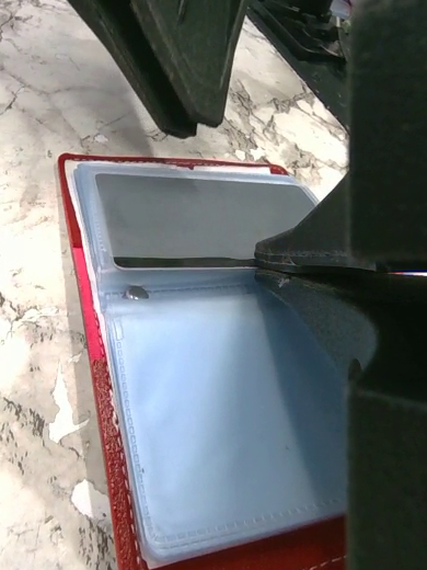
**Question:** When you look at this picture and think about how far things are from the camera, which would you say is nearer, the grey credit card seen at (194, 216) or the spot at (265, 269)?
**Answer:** the spot at (265, 269)

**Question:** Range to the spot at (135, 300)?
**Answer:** 13.2 cm

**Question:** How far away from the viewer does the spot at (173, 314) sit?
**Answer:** 13.2 cm

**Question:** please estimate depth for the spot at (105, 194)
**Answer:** 16.1 cm

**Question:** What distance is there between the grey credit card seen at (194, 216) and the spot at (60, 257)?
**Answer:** 4.7 cm

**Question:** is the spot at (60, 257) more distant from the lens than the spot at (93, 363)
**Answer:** yes

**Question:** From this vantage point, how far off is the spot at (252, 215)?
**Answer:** 17.2 cm

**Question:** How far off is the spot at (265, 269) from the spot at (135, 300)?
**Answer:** 3.7 cm

